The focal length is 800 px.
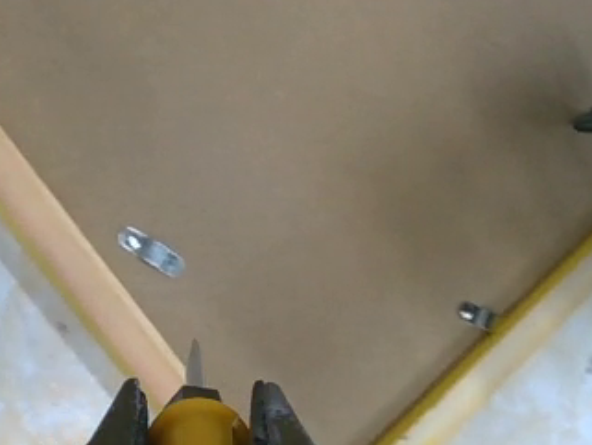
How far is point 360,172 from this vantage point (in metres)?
0.300

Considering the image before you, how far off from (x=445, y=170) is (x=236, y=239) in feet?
0.296

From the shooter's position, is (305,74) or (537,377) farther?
(537,377)

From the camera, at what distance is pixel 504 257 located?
0.328 m

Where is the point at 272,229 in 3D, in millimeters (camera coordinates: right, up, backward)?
(-9, -3, -284)

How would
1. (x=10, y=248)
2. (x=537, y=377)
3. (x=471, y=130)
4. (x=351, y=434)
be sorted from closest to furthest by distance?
(x=10, y=248) < (x=351, y=434) < (x=471, y=130) < (x=537, y=377)

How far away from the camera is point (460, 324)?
0.318 m

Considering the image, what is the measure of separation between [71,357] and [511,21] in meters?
0.215

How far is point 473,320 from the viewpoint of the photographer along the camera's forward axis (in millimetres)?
319

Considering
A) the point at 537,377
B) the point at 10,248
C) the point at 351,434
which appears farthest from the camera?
the point at 537,377

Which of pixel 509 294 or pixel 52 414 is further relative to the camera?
pixel 509 294

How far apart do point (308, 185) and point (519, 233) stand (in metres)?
0.096

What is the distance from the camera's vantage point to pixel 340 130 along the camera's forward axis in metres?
0.297

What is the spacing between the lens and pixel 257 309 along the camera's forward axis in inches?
11.04

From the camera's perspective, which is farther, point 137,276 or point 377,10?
point 377,10

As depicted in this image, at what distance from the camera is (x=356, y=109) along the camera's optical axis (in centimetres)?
30.1

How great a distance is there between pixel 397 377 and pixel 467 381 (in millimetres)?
29

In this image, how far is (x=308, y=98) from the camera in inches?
11.50

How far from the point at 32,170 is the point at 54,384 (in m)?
0.071

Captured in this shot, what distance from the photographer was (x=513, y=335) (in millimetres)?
323

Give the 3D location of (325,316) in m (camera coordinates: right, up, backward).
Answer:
(0.010, -0.035, -0.292)

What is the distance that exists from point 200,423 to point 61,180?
0.495 ft

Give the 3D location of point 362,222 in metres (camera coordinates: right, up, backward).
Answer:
(0.024, -0.001, -0.300)
